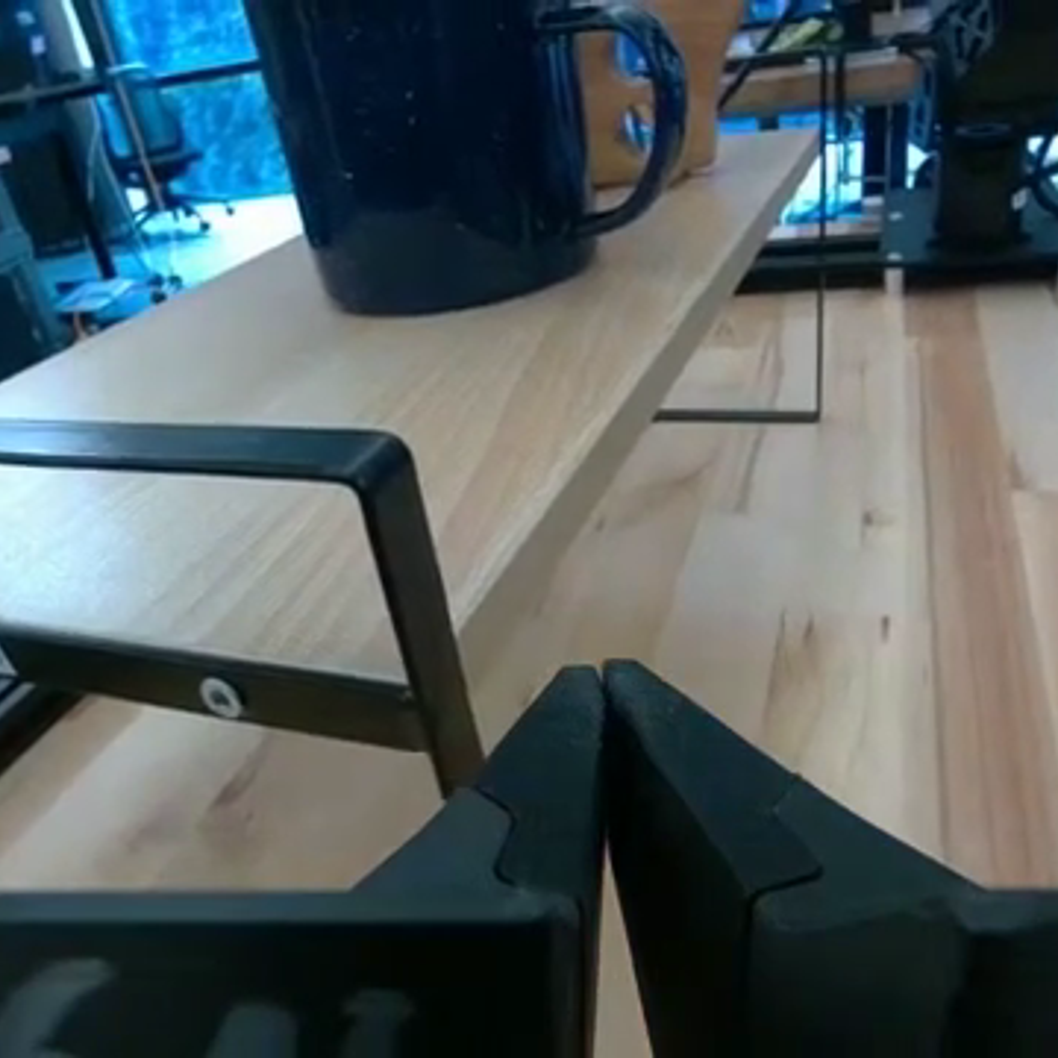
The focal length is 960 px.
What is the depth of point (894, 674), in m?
0.325
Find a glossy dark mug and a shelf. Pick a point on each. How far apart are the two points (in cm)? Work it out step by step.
Glossy dark mug: pixel (442, 133), depth ≈ 24.3 cm
Shelf: pixel (295, 442), depth ≈ 11.4 cm
Gap across the image ≈ 9.3 cm
Depth gap = 24.3 - 11.4 = 12.9 cm
Distance = √(gap across the image² + depth gap²) = √(9.3² + 12.9²) = 15.9 cm
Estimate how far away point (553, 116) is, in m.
0.254
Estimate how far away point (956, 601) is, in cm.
35.5
